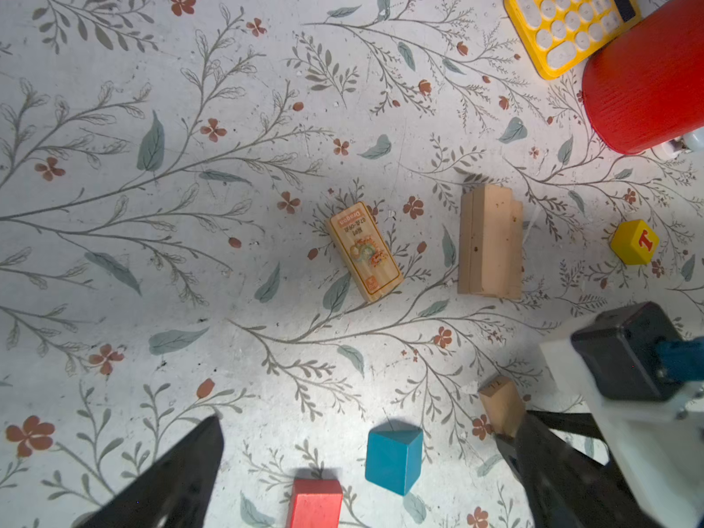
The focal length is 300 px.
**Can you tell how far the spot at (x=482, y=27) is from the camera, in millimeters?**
254 mm

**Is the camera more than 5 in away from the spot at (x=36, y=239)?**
Yes

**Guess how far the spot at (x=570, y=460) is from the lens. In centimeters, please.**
7.1 cm

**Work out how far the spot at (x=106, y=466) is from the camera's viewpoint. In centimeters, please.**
17.1 cm

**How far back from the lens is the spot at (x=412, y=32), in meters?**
0.238 m

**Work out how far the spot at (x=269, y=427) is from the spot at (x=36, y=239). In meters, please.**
0.163 m

